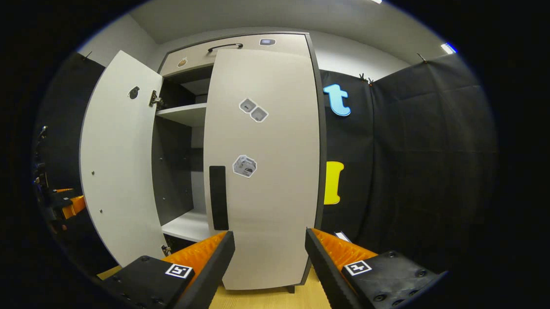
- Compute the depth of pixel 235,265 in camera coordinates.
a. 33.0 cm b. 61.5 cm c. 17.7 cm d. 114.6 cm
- a
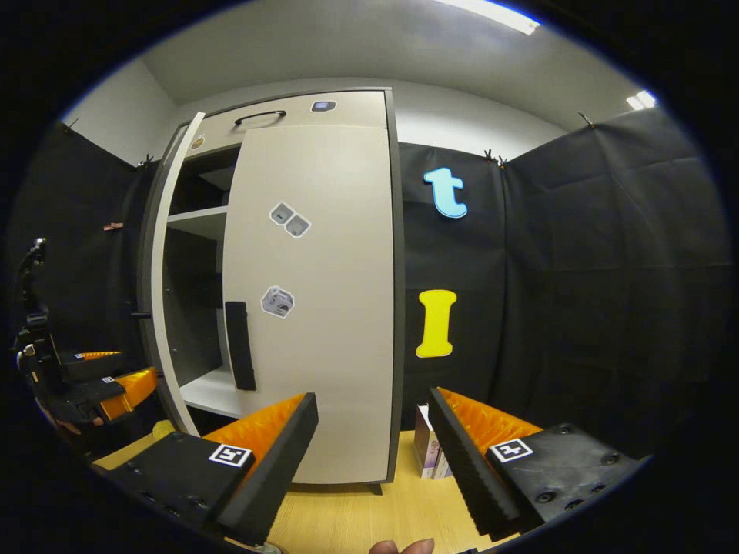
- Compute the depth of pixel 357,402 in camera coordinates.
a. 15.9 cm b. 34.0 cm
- b
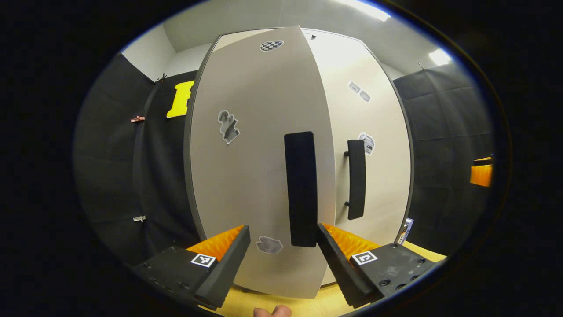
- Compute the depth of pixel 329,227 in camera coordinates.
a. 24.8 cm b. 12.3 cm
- b
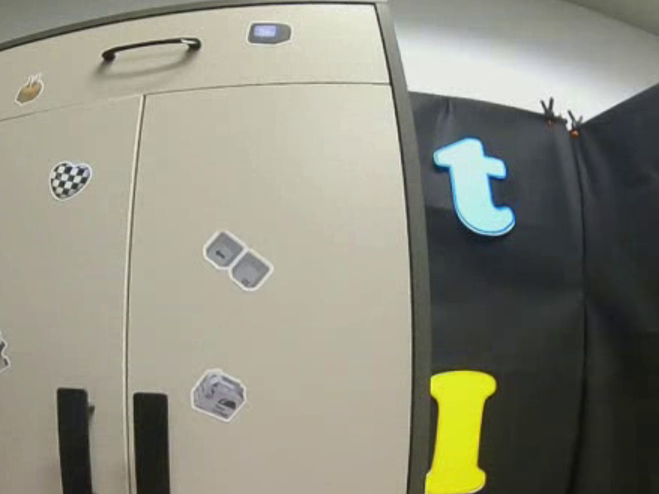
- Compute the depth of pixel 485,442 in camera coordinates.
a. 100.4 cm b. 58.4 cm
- a
